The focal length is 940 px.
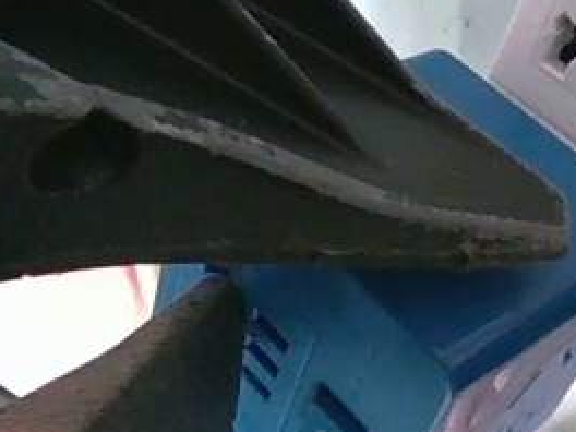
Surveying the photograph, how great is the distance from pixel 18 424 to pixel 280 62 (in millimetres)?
50

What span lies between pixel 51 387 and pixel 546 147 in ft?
0.313

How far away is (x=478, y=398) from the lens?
0.438 feet

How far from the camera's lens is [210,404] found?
0.398 ft

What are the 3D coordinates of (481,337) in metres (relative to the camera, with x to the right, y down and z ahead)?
(0.027, 0.017, 0.129)

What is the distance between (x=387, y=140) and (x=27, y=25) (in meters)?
0.045

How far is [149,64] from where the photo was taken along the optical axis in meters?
0.110

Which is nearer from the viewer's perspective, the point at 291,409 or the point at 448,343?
the point at 448,343

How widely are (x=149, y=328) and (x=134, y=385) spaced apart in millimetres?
21

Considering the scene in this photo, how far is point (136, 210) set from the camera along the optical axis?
0.290 feet

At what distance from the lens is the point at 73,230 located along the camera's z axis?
0.279 ft

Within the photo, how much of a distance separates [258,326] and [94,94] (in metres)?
0.072

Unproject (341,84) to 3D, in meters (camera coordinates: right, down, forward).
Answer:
(0.008, -0.018, 0.129)

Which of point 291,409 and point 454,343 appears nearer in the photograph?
point 454,343

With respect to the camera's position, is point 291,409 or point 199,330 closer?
point 199,330

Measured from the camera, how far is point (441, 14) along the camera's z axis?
226 millimetres

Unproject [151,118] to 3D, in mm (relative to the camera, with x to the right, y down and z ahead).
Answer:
(-11, -8, 83)

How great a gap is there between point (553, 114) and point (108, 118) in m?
0.117

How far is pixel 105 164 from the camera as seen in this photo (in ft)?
0.274

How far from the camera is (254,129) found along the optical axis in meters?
0.110

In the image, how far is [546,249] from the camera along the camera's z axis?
0.422ft
